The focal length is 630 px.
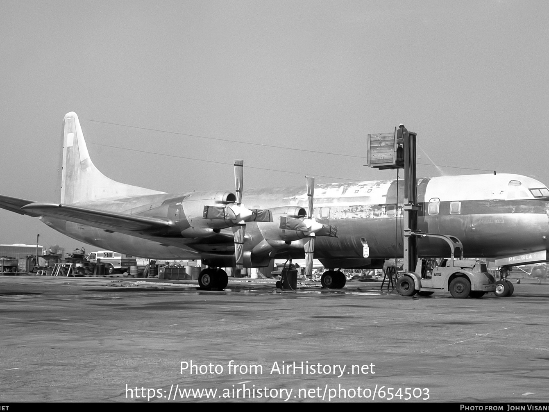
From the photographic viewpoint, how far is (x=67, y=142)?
33740mm

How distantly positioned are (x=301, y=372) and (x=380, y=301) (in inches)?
489

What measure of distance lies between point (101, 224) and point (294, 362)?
19.4 m

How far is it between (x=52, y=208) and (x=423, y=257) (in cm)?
1453

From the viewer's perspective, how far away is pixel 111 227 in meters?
25.4

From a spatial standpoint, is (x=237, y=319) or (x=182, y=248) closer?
(x=237, y=319)

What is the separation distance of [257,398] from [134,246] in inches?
960

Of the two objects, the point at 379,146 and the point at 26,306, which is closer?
the point at 26,306

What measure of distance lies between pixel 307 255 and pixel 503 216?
7722 millimetres

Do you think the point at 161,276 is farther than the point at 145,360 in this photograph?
Yes

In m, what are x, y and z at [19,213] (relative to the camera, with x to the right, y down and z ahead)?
(-10.76, 0.31, 26.55)

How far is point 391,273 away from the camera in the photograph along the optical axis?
27.6m

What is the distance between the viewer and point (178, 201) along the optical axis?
82.5 ft

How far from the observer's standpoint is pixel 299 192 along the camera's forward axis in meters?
27.6

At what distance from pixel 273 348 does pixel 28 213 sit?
62.4ft

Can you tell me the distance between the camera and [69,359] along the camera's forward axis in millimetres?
6967

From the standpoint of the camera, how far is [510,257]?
76.7 ft

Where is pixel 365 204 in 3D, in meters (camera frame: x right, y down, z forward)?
(3.73, -0.07, 25.76)

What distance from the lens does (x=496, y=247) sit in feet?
75.9

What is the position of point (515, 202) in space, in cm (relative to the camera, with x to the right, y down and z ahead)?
(876, -13, 2277)

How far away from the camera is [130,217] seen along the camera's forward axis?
23619mm

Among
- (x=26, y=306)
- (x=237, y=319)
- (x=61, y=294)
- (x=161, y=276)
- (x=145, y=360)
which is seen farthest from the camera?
(x=161, y=276)

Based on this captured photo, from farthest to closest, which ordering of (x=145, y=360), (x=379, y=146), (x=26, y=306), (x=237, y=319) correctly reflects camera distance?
(x=379, y=146), (x=26, y=306), (x=237, y=319), (x=145, y=360)
